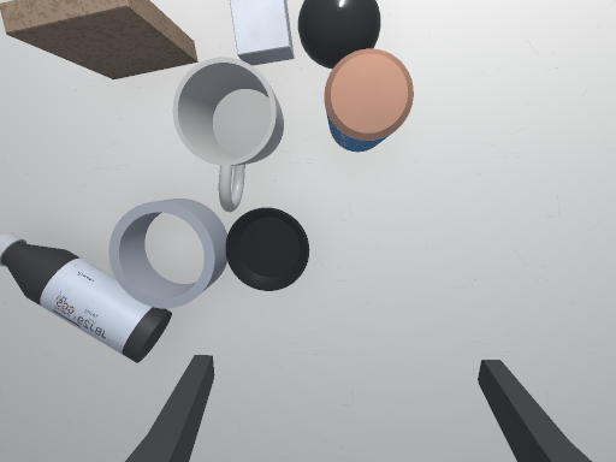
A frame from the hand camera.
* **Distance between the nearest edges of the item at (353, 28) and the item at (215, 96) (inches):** 1.6
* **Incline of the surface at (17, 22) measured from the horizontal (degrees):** 0
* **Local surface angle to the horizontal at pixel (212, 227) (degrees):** 89
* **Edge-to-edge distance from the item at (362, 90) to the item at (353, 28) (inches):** 0.6
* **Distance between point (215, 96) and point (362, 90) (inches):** 6.7
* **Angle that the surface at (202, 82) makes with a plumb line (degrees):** 2
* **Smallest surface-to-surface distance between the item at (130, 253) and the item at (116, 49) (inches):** 4.7
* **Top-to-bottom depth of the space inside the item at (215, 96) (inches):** 2.9
